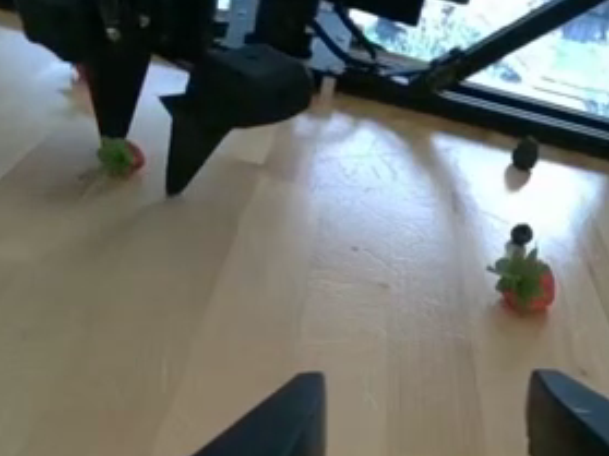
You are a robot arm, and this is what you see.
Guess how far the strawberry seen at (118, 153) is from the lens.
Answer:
0.470 m
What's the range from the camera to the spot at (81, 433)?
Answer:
0.278 m
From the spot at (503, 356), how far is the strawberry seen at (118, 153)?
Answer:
0.273 m
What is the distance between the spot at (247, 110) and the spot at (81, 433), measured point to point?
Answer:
0.184 m
